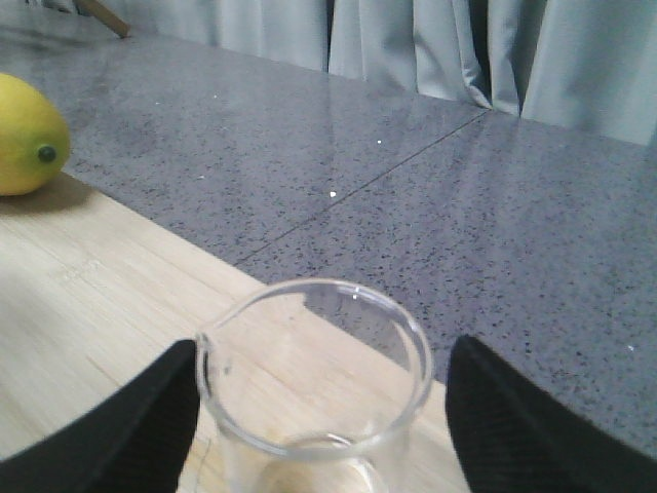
From where this photo was taken, how far away is the lemon? Answer: Approximately 251 mm
Lateral shift needed to align the end effector with the lemon? Answer: Left 145 mm
What vertical jog, in the gripper frame, puts the fingertips in line with the lemon? Answer: Up 27 mm
